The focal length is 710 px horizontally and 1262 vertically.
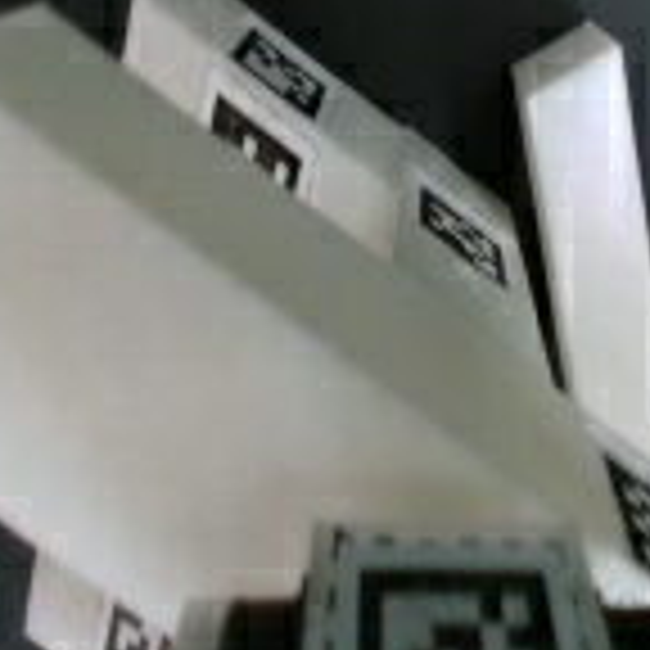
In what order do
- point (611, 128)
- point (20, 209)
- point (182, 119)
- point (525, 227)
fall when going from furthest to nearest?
1. point (525, 227)
2. point (611, 128)
3. point (182, 119)
4. point (20, 209)

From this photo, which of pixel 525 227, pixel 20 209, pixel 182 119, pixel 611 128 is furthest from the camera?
pixel 525 227

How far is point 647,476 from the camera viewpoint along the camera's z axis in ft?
0.362

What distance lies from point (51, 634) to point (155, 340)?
110 mm

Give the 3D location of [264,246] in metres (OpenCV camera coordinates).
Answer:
(-0.008, -0.006, 0.095)

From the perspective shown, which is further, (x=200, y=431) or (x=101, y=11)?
(x=101, y=11)

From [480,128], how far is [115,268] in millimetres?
112

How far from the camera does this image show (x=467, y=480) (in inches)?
3.46

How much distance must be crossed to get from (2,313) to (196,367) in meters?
0.023

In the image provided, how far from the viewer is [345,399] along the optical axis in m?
0.087

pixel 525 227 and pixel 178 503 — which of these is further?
pixel 525 227

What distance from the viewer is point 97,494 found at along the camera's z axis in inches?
3.68

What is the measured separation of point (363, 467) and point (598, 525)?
1.25 inches

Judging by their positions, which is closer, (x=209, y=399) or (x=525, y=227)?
(x=209, y=399)

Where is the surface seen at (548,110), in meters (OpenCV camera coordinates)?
(0.047, -0.025, 0.146)

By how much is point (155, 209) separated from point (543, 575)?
51 mm

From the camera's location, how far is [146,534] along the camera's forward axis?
0.094 metres

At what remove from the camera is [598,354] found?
0.153 meters

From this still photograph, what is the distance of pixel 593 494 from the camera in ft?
0.319

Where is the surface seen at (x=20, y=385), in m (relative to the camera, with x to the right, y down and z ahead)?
(-0.037, 0.004, 0.092)

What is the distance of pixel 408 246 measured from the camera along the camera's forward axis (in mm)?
124

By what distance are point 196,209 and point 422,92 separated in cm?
9.7

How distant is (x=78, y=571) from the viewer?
9.6 centimetres
